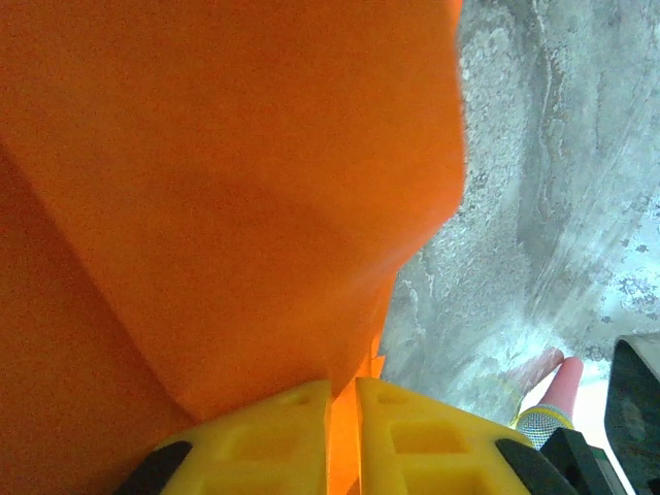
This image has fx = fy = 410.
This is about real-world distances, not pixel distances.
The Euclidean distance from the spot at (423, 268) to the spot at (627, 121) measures 20 cm.
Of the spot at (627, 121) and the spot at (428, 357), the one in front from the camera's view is the spot at (428, 357).
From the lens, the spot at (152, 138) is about 4 cm away.
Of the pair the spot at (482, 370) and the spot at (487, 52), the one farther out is the spot at (482, 370).
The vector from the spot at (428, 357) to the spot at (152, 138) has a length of 12 cm.
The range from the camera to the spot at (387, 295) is 10 cm.
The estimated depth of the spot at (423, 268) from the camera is 11 cm.
